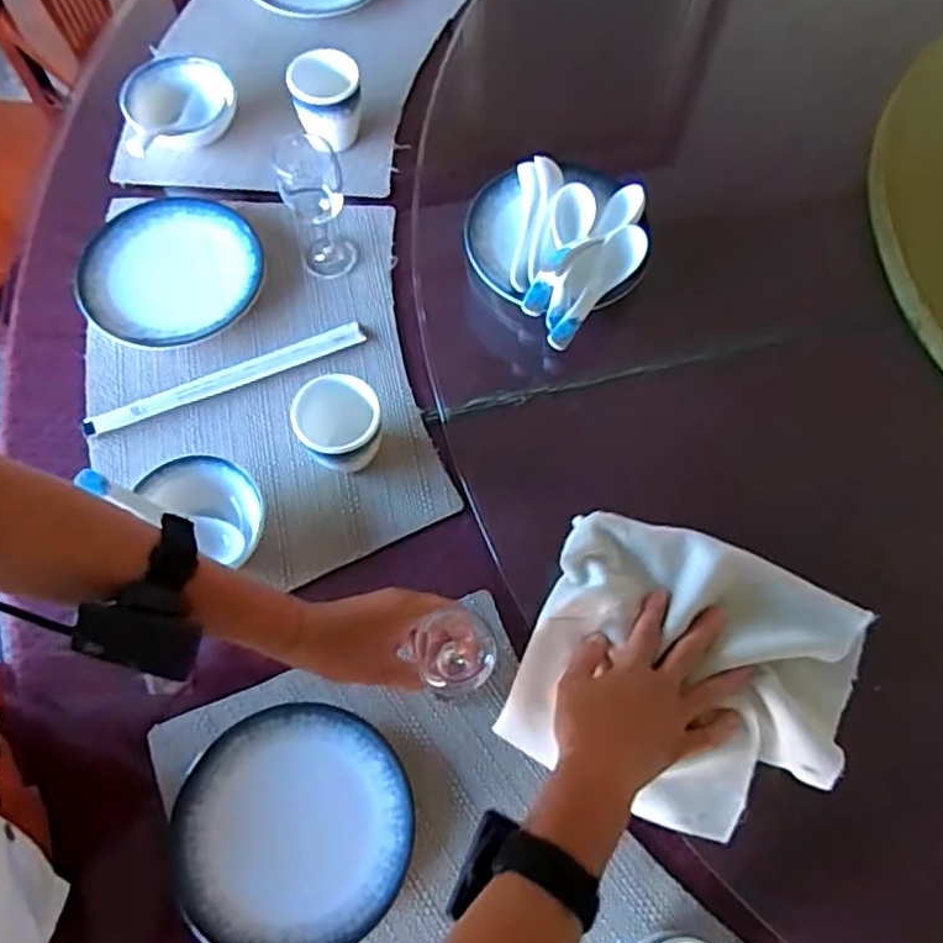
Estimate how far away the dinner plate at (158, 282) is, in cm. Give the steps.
Opposite edges: (77, 273), (265, 273)
Actual size ≈ 18.7 cm
Size in pixels = 265 - 77 = 188 px
Focal length ≈ 710 px
Distance = focal length · actual size / size in pixels = 710 · 18.7 / 188 = 70.6 cm
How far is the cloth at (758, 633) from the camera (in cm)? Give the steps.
Opposite edges: (527, 645), (844, 767)
Actual size ≈ 26.8 cm
Size in pixels = √((844 - 527)² + (767 - 645)²) = 340 px
Distance = focal length · actual size / size in pixels = 710 · 26.8 / 340 = 56.0 cm
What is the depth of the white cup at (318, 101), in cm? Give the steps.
Opposite edges: (332, 48), (332, 152)
Actual size ≈ 11.0 cm
Size in pixels = 152 - 48 = 104 px
Distance = focal length · actual size / size in pixels = 710 · 11.0 / 104 = 75.1 cm
